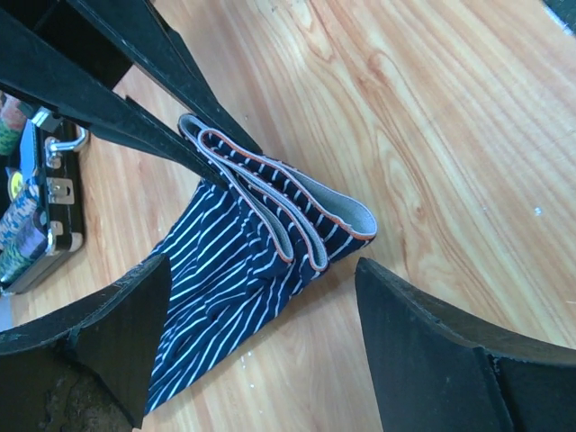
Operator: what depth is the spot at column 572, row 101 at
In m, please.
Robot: Maybe 0.133 m.
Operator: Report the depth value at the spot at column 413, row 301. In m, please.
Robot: 0.102 m.
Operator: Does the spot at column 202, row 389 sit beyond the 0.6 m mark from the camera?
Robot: No
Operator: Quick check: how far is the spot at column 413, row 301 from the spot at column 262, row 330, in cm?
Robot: They're about 13.6 cm apart.
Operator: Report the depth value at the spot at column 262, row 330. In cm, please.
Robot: It's roughly 22.2 cm from the lens.
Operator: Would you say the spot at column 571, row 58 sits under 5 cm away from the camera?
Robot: No
